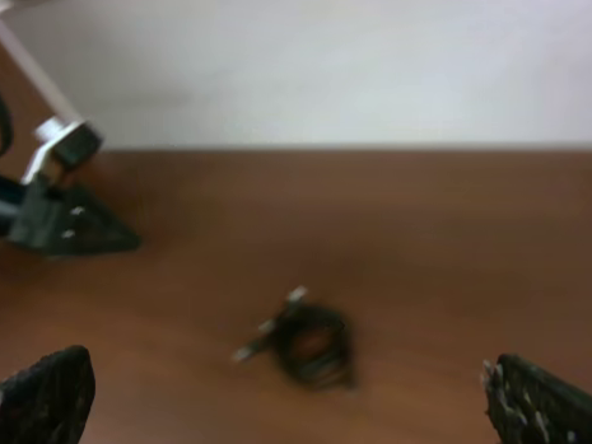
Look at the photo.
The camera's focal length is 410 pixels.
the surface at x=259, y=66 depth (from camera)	29.2 in
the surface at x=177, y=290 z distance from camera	25.9 in
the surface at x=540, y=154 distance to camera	24.8 in
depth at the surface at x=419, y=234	23.3 in
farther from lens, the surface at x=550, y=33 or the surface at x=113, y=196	the surface at x=113, y=196
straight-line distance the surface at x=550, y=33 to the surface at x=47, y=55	39.0 in
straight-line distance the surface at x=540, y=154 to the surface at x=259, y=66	19.2 in
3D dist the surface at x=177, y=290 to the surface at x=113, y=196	14.9 in
